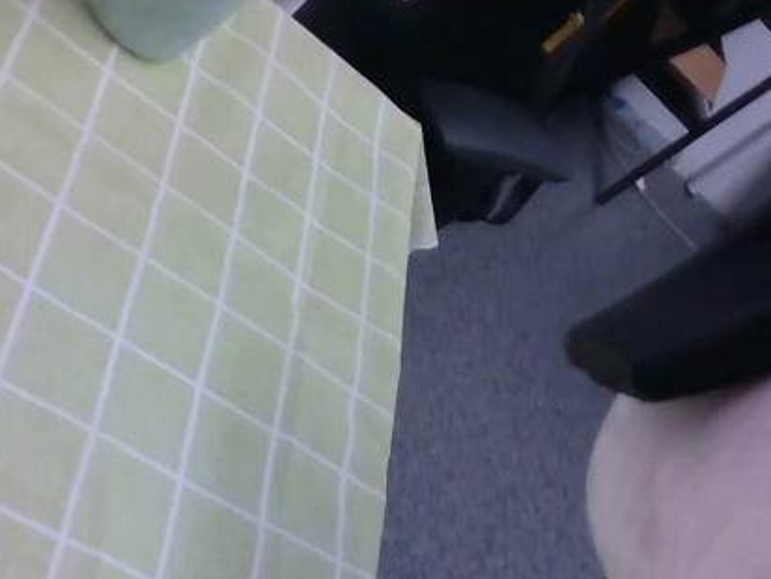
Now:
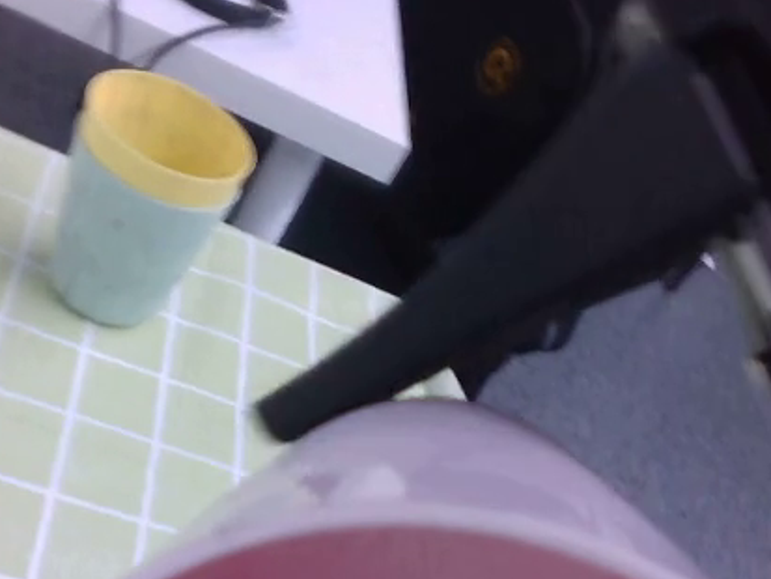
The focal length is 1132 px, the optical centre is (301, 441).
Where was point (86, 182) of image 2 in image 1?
out of view
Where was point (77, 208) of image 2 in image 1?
out of view
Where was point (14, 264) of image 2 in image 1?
out of view
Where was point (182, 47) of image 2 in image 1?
out of view
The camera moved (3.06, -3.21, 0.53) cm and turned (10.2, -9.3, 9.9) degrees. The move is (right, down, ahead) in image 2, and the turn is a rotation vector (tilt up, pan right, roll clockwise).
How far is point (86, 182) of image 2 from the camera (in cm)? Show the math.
In image 1: out of view, so can't triangulate
Depth by eye ≈ 48.4 cm
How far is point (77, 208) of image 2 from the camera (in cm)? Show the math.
In image 1: out of view, so can't triangulate
Depth by eye ≈ 49.3 cm
